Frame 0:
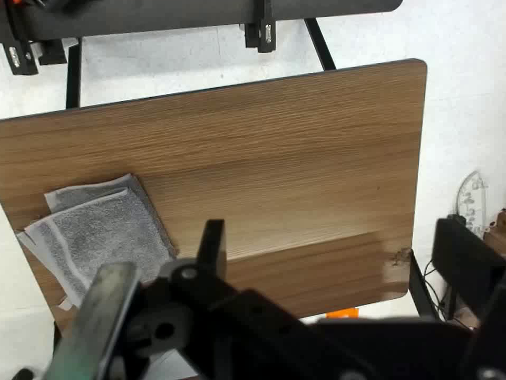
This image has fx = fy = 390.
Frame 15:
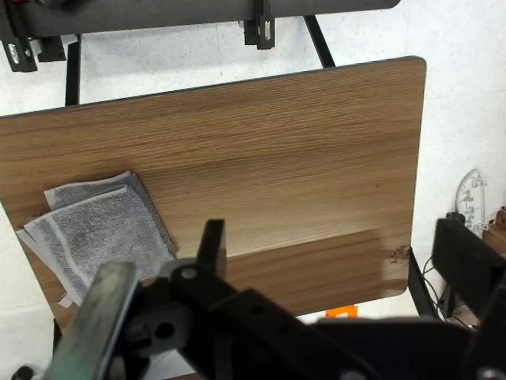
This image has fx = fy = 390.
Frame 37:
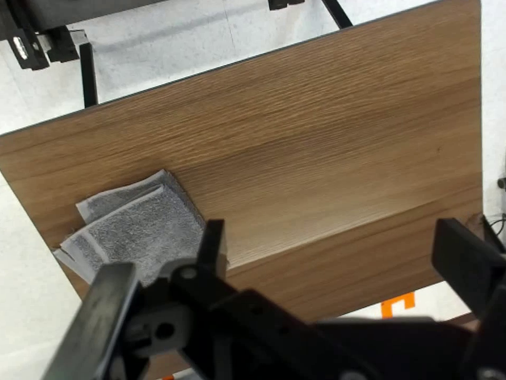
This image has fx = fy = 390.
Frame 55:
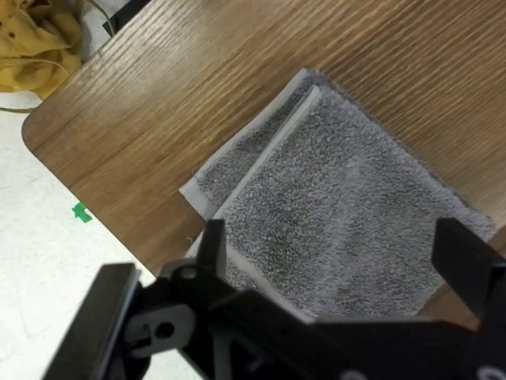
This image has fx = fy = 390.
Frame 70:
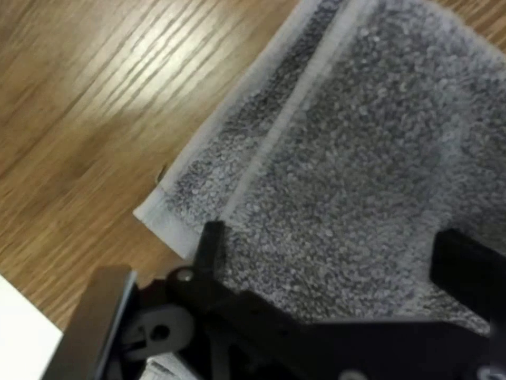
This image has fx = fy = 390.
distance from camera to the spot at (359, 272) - 153 millimeters
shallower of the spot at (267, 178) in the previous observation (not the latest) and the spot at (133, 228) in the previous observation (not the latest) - The spot at (267, 178) in the previous observation (not the latest)
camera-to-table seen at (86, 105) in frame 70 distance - 155 millimeters
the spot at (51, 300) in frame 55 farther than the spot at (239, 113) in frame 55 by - 751 millimeters
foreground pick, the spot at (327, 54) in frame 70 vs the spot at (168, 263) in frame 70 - The spot at (327, 54) in frame 70
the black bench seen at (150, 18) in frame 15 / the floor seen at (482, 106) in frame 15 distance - 1196 millimeters
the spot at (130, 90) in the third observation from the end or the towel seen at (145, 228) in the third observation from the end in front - The towel seen at (145, 228) in the third observation from the end
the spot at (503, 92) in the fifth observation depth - 132 millimeters
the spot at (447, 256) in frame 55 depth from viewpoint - 147 millimeters
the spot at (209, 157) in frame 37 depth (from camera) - 496 millimeters
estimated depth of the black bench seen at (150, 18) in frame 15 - 439 millimeters
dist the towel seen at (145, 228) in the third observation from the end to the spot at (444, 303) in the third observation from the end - 1371 millimeters
